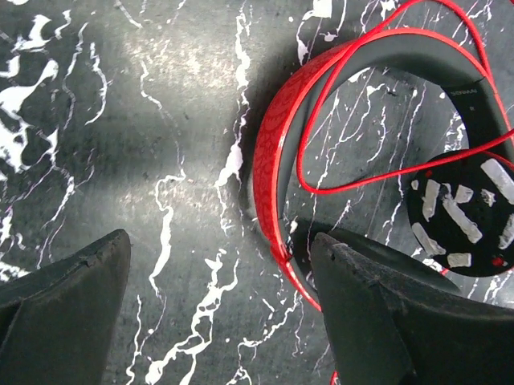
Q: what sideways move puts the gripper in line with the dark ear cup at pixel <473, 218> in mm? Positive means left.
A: -167
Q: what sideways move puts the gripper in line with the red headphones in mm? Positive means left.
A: -106
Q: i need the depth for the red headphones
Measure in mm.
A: 188
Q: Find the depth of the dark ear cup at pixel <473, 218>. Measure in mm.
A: 228
